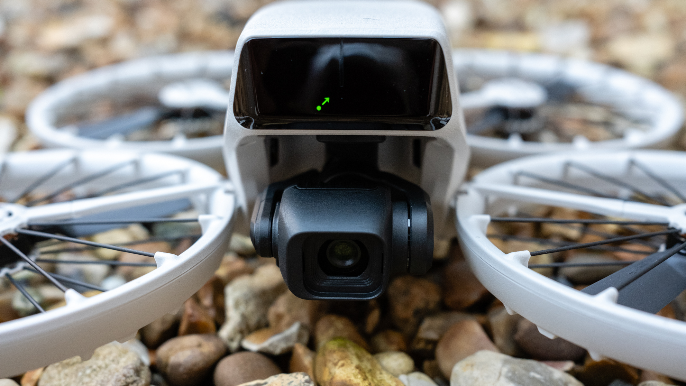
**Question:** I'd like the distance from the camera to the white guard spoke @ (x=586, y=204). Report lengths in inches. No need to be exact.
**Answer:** About 5 in.

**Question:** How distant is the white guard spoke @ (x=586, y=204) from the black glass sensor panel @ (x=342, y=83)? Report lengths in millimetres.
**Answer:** roughly 59 mm

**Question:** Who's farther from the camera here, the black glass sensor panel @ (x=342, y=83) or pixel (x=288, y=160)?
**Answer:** I'd go with pixel (x=288, y=160).

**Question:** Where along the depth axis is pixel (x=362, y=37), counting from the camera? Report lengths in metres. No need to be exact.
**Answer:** I'd say 0.11 m.

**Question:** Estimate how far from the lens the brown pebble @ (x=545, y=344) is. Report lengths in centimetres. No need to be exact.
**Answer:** Depth: 13 cm.

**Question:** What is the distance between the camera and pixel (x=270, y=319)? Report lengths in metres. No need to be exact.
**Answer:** It's about 0.14 m away.

